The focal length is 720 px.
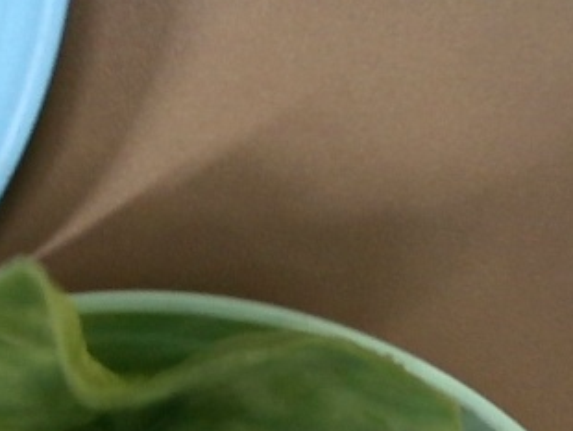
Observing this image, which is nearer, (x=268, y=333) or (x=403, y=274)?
(x=268, y=333)

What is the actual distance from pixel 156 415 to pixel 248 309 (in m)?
0.03

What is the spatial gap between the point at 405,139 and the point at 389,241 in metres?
0.02

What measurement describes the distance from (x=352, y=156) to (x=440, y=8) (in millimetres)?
30

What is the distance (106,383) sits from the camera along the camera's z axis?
0.327 feet

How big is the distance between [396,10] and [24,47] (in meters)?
0.06

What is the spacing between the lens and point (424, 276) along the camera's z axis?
0.14 meters

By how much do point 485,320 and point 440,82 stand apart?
0.158 feet

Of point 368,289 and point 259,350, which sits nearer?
point 259,350

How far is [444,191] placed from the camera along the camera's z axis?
137mm

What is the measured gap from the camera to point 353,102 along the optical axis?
132mm

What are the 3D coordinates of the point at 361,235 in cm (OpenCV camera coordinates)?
(1.4, 0.4, 13.9)

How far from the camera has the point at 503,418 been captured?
0.12 m

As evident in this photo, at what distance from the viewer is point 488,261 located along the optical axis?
0.14 metres

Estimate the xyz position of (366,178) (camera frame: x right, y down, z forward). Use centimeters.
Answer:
(1.5, -0.7, 13.6)

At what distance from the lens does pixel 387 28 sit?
12.8 cm

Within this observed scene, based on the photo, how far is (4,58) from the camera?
0.11 meters

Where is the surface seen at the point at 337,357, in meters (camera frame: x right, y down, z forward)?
(0.008, 0.022, 0.109)

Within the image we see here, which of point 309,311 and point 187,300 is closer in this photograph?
point 187,300

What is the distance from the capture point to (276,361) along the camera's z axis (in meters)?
0.11
